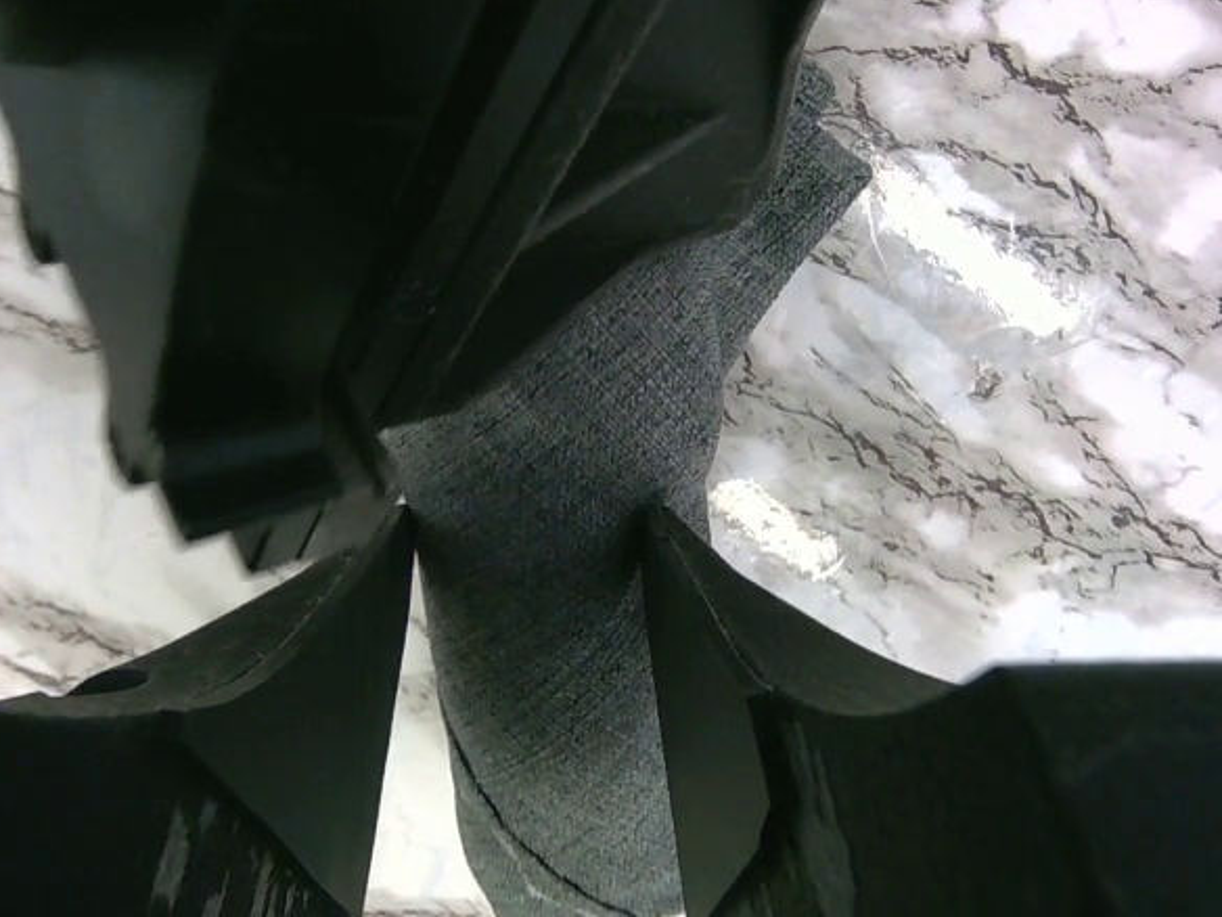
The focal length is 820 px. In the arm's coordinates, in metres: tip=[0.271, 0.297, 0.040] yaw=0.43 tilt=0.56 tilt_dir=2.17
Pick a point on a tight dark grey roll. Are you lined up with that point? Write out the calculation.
Tight dark grey roll: at (526, 486)
Where the gripper would land: (524, 527)
Gap right in the picture ≈ 0.002 m
Gap up in the picture ≈ 0.011 m
Picture right, in the arm's axes = (cos(yaw), sin(yaw)) = (cos(0.43), sin(0.43)) = (0.909, 0.417)
Picture up, in the arm's axes = (-sin(yaw), cos(yaw)) = (-0.417, 0.909)
Move = gap right · picture right + gap up · picture up = 0.002 · (0.909, 0.417) + 0.011 · (-0.417, 0.909) = (-0.003, 0.011) m
Goal = tip + move = (0.271, 0.297) + (-0.003, 0.011) = (0.268, 0.308) m
Length of the move = √((-0.003)² + 0.011²) = 0.011 m
Lined up (within 0.02 m)? 0.011 < 0.02, so yes
